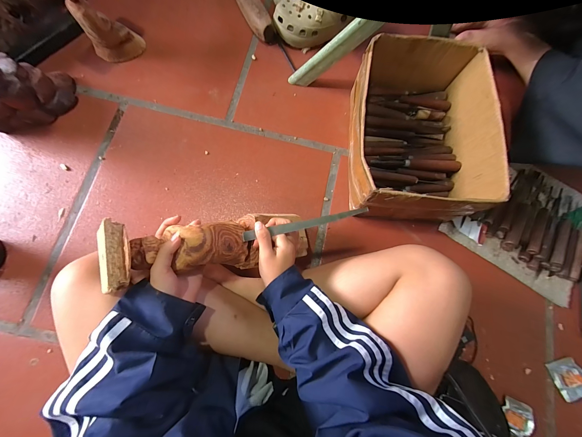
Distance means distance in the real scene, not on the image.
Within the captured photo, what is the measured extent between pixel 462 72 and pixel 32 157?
957 mm

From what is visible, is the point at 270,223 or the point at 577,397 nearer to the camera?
the point at 270,223

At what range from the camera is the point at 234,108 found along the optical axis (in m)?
0.60

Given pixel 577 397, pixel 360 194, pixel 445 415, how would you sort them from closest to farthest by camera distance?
pixel 445 415, pixel 360 194, pixel 577 397

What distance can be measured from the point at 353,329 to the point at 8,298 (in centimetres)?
64.7

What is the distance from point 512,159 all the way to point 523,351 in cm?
41.9

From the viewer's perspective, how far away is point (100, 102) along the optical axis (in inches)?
22.63

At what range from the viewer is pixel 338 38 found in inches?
20.03

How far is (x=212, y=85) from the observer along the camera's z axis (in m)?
0.61

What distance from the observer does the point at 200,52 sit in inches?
25.02

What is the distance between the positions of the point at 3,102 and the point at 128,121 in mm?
208

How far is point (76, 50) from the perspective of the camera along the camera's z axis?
0.61 metres

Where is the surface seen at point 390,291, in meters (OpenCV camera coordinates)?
(0.146, 0.107, 0.359)

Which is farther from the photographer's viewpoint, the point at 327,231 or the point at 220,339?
the point at 327,231

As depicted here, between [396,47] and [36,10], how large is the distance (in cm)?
86.0

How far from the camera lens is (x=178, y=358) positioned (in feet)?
1.02

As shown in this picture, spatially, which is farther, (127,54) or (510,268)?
(127,54)

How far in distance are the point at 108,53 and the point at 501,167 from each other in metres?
0.88

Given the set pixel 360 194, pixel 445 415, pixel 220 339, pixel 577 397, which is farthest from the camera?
pixel 577 397

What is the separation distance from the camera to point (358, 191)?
0.46m

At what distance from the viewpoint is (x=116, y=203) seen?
1.702ft

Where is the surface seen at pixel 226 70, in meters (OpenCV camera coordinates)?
(-0.164, -0.374, 0.619)

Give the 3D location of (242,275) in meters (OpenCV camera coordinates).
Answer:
(-0.092, 0.108, 0.465)
